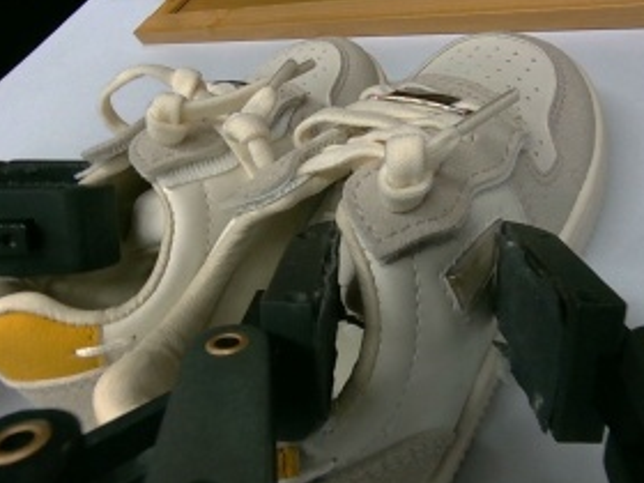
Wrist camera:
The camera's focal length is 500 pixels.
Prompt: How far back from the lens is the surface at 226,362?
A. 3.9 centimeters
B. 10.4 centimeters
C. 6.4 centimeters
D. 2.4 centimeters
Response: C. 6.4 centimeters

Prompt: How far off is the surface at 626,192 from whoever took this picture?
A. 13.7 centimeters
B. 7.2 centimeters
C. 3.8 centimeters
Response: A. 13.7 centimeters

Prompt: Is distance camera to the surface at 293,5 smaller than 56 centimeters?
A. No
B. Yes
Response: B. Yes

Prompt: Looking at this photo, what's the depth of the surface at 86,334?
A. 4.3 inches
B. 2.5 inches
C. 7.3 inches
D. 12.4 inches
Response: A. 4.3 inches

